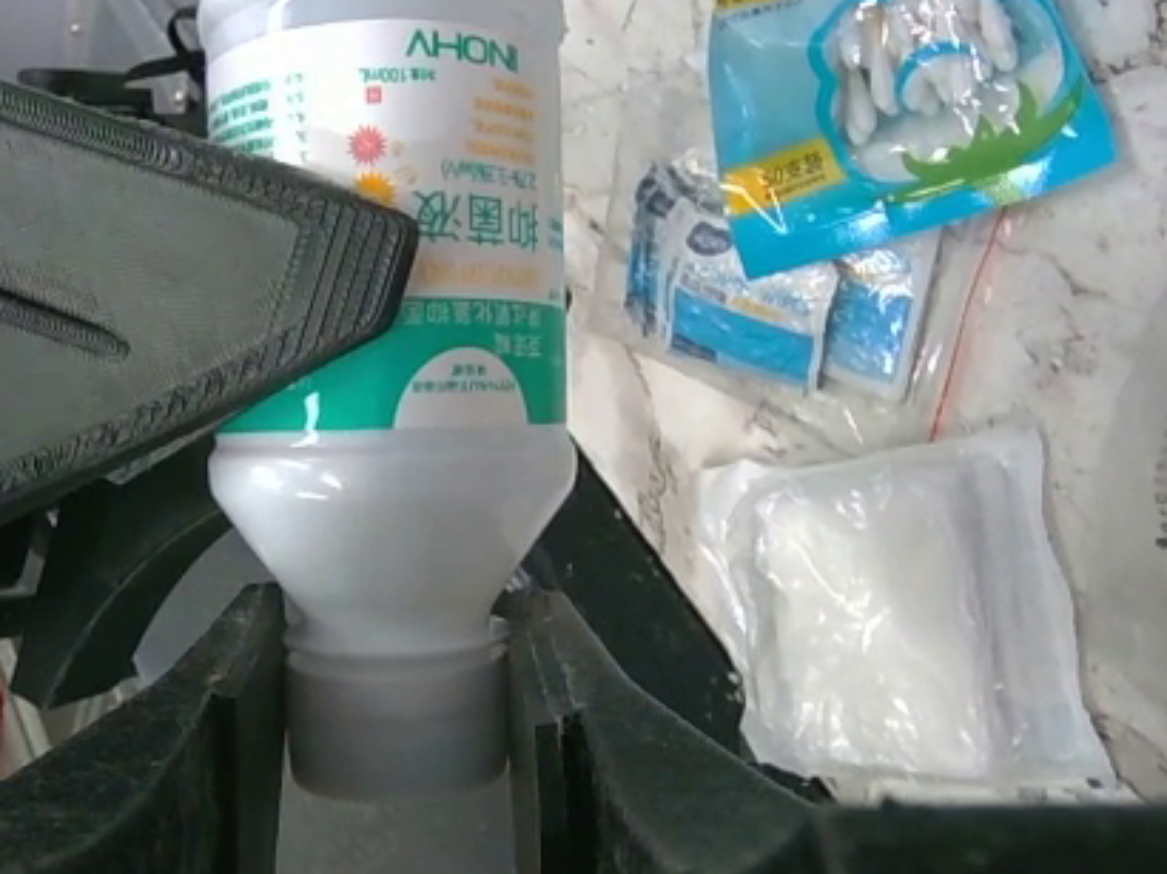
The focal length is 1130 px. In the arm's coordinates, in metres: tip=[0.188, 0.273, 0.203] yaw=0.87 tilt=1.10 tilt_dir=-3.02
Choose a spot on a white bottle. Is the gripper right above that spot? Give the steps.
White bottle: pixel (379, 149)
Where the gripper would land: (1084, 432)
Error right in the picture ≈ 0.019 m (as if seen from straight overhead; perspective puts the point's pixel left of the landing spot)
Error up in the picture ≈ 0.057 m
Picture right, in the arm's axes = (cos(yaw), sin(yaw)) = (cos(0.87), sin(0.87)) = (0.645, 0.764)
Picture up, in the arm's axes = (-sin(yaw), cos(yaw)) = (-0.764, 0.645)
Move = error right · picture right + error up · picture up = 0.019 · (0.645, 0.764) + 0.057 · (-0.764, 0.645) = (-0.031, 0.051) m
New position = tip + move = (0.188, 0.273) + (-0.031, 0.051) = (0.157, 0.324) m
Distance to move = √((-0.031)² + 0.051²) = 0.060 m
Lined up (within 0.02 m)? 0.060 ≥ 0.02, so no
